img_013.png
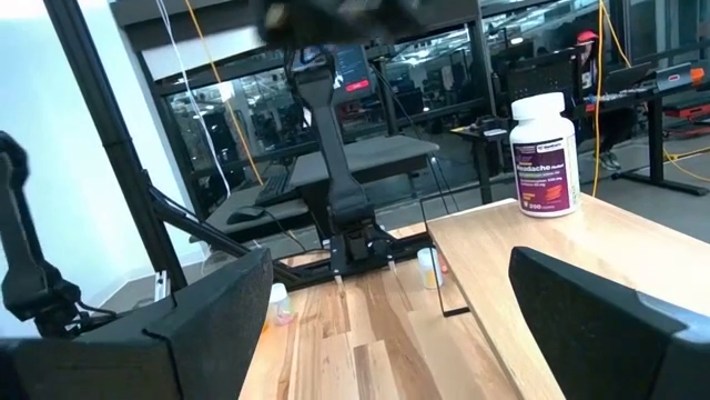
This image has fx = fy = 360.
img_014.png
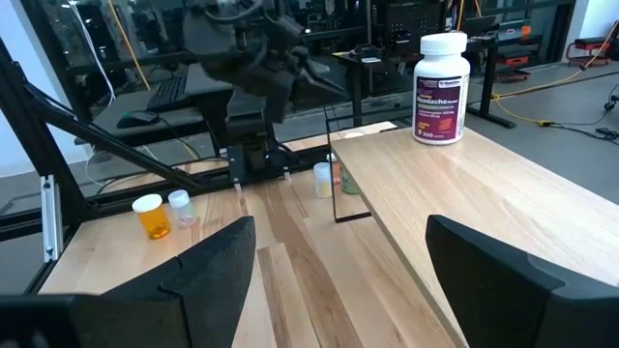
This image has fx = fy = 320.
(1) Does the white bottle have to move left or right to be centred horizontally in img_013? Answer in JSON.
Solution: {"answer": "left"}
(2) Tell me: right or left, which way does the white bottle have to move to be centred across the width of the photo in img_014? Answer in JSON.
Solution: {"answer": "left"}
